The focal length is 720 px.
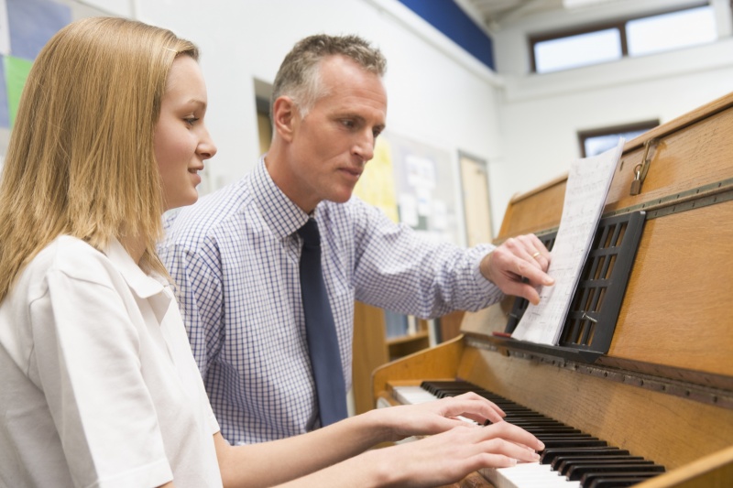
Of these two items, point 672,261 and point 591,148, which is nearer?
point 672,261

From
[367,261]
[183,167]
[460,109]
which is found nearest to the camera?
[183,167]

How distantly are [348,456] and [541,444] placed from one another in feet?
1.28

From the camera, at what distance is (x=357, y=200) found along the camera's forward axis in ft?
7.24

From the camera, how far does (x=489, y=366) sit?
186cm

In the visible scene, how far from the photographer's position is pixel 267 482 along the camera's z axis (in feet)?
4.35

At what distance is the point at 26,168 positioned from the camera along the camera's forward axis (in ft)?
3.36

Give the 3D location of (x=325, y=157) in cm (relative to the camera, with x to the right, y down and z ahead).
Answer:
(-11, -23, 191)

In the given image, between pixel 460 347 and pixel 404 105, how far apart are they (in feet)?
11.6

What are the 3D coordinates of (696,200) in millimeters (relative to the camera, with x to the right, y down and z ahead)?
(525, -70, 1150)

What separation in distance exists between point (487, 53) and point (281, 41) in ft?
15.2

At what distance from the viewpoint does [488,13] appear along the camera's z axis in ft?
25.6

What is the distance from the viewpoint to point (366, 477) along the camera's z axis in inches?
39.9

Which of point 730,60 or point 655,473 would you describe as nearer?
point 655,473

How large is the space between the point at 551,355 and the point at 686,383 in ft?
1.41

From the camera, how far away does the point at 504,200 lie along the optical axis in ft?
25.9

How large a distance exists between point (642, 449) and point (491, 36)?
7597mm

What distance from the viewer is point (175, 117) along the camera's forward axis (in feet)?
3.62

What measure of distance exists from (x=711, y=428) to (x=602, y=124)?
23.5 feet

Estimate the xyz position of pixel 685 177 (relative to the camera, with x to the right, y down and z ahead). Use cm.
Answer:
(54, -11, 123)

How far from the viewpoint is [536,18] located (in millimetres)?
7926

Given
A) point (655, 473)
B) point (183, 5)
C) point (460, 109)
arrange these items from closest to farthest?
point (655, 473)
point (183, 5)
point (460, 109)
